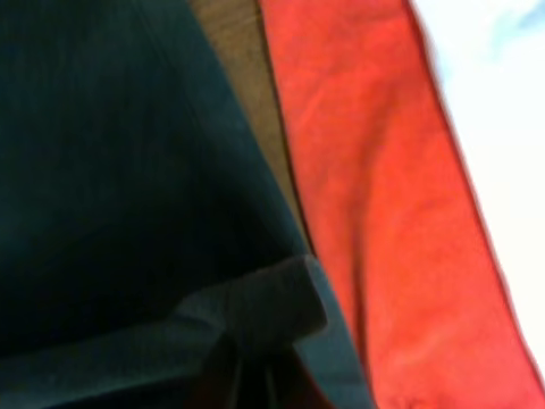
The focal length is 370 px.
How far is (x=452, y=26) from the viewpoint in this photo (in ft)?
0.482

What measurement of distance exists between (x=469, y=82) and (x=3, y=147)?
0.681 feet

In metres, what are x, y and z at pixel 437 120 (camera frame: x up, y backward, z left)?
(0.035, -0.156, -0.068)

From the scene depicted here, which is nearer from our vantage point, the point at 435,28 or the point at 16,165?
the point at 435,28

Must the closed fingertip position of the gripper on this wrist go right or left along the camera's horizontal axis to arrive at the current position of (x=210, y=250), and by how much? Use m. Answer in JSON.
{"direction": "left", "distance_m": 0.024}

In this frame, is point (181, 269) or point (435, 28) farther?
point (181, 269)

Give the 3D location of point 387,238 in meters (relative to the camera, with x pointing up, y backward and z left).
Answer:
(-0.014, -0.161, -0.049)

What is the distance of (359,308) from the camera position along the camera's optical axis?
0.534ft

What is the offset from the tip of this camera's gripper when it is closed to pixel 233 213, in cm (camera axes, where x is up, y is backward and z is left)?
(3.1, -7.6, 1.3)

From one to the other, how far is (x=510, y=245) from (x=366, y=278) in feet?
0.192

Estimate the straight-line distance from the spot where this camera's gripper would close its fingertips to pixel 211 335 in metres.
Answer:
0.072

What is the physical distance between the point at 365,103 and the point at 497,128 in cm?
5.2

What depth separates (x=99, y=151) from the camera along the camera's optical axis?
171 mm

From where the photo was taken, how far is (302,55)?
15.9 centimetres

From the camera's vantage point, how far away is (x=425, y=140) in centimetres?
15.7

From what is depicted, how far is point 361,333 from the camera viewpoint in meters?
0.163

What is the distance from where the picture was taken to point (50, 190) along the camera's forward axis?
0.172 meters

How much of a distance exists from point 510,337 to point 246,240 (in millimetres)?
119

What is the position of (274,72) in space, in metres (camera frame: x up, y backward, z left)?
(0.058, -0.162, -0.001)

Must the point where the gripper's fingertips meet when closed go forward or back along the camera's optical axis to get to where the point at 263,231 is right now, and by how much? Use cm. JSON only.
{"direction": "forward", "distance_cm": 7.3}

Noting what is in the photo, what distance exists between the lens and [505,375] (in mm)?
160

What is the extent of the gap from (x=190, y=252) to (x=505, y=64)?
0.501ft

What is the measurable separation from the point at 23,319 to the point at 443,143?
21.7 cm

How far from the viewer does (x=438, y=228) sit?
6.26 inches
